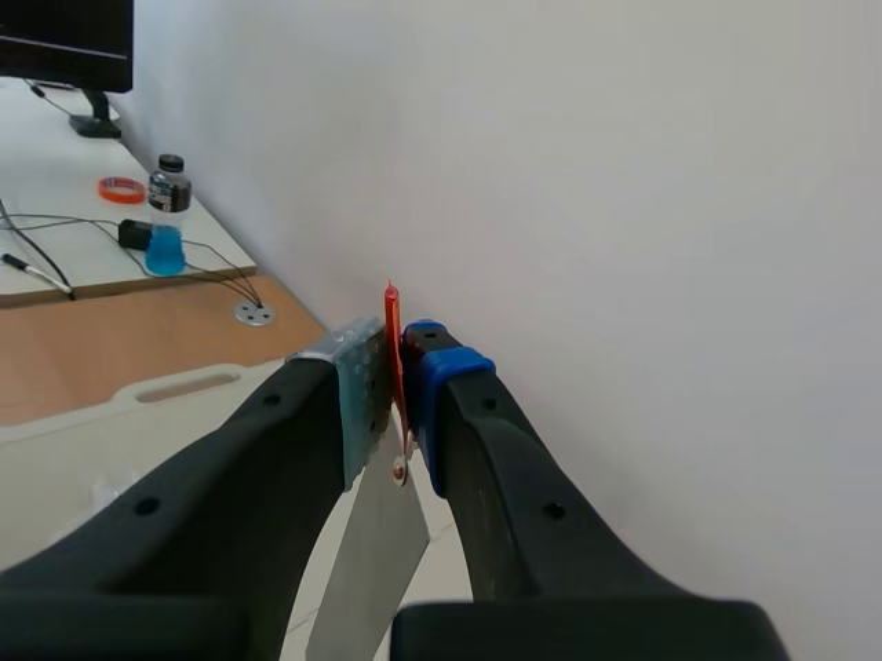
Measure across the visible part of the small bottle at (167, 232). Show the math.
Real size ≈ 22.7 cm
Endpoints: (166, 275), (171, 155)
Size in the image = √((171 − 166)² + (275 − 155)²) = 120 px
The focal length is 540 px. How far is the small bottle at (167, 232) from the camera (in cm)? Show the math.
Depth = focal length × real size ÷ size in the image = 540 × 22.7 ÷ 120 = 102.2 cm
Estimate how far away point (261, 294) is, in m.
1.091
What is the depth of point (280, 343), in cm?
99.1
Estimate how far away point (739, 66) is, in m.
0.505
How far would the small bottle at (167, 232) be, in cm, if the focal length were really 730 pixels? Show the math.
Depth = focal length × real size ÷ size in the image = 730 × 22.7 ÷ 120 = 138.1 cm
